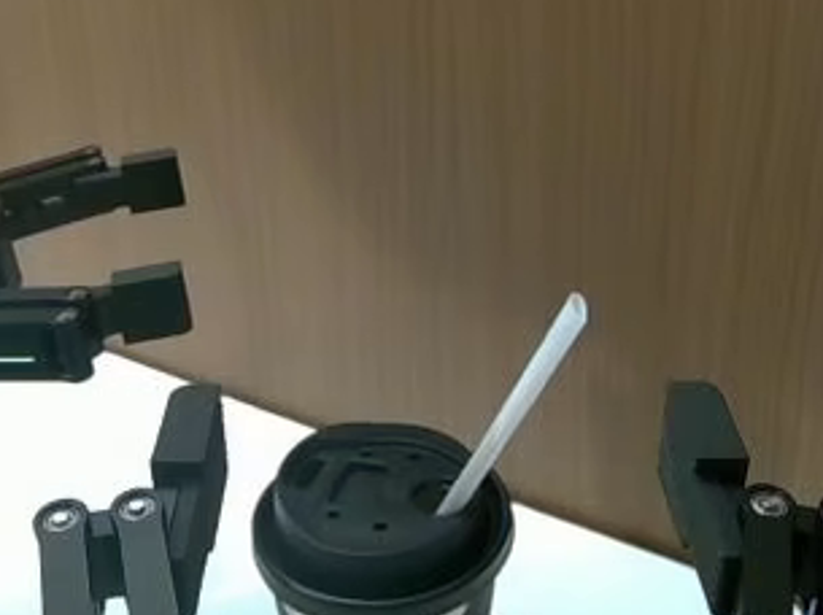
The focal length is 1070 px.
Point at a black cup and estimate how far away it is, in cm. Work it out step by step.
Position in the image: (357, 557)
Edge pixels: (254, 546), (511, 515)
Apparent span = √((511 − 254)² + (546 − 515)²) = 259 px
Actual span ≈ 8.7 cm
Distance = focal length × actual span / apparent span = 1070 × 8.7 / 259 = 35.9 cm
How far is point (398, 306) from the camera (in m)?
0.525
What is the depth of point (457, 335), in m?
0.510
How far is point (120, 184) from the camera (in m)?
0.341
